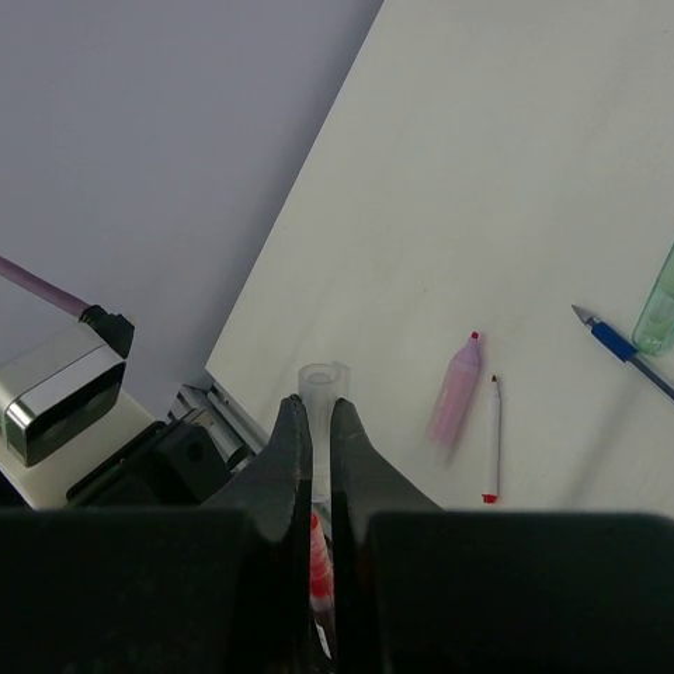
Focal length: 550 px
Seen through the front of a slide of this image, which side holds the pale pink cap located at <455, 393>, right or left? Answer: right
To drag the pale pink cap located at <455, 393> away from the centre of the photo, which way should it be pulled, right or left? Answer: right
